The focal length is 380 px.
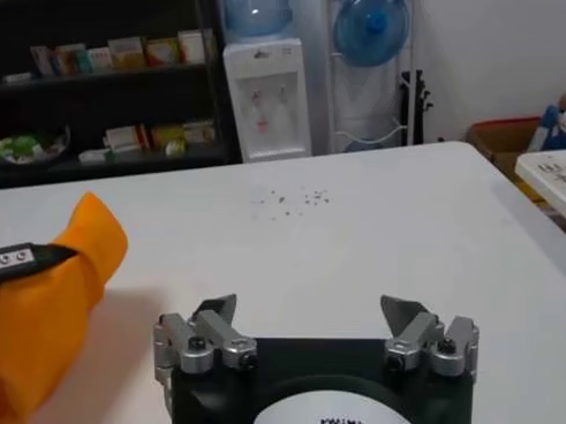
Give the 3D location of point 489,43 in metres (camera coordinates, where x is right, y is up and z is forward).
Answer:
(0.960, 0.785, 1.725)

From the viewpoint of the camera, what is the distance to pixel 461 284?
38.2cm

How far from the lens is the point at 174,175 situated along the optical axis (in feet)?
2.31

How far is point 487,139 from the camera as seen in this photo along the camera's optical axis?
188.5cm

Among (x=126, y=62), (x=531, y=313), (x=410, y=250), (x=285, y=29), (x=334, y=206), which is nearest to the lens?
(x=531, y=313)

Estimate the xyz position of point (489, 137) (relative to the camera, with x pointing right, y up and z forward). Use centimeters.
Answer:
(104.5, 37.6, 188.0)

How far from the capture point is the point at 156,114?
1.86 meters

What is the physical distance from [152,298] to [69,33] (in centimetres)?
176.2

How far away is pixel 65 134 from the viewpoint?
1.90 m

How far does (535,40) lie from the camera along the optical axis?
1.71 meters

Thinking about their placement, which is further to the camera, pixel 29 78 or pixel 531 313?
pixel 29 78

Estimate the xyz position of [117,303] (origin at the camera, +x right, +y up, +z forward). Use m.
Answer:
(-0.186, -0.103, 0.425)

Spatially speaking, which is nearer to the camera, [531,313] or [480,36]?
[531,313]

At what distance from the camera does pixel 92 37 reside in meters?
1.71

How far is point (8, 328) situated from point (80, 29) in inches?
72.85

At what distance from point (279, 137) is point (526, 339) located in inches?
53.71

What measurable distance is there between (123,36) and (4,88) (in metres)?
0.54

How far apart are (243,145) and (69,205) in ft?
3.22

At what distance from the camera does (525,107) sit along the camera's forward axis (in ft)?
6.15

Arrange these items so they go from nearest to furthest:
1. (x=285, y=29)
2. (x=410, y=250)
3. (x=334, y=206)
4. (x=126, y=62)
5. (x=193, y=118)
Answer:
1. (x=410, y=250)
2. (x=334, y=206)
3. (x=285, y=29)
4. (x=126, y=62)
5. (x=193, y=118)

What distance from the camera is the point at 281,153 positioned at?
1611 millimetres

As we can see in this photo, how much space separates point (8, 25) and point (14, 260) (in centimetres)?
198.0

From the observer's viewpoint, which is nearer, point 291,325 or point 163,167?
point 291,325
